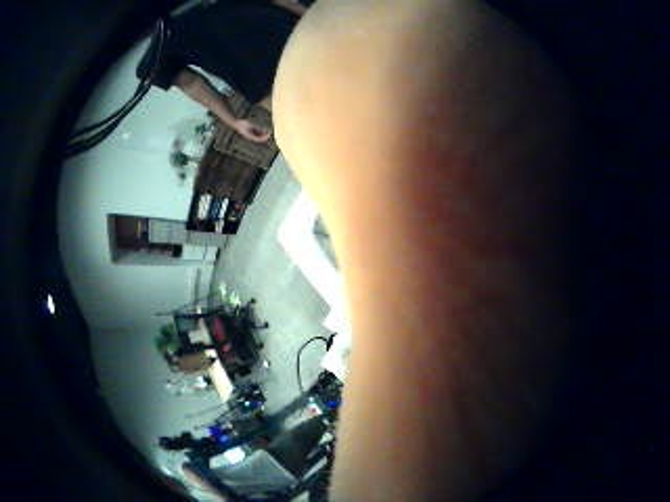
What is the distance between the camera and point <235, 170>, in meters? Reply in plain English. Point <235, 170> is at a depth of 1.634m.
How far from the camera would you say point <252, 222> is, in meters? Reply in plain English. The camera sees point <252, 222> at a depth of 2.043m.
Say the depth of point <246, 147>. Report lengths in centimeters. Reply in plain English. Along the camera's viewing axis, point <246, 147> is 150.7cm out.
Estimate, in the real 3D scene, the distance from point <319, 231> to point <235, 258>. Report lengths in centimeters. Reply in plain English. Point <235, 258> lies at a distance from point <319, 231> of about 261.4cm.
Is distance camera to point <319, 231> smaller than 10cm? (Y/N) N
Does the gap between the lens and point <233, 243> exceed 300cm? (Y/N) N
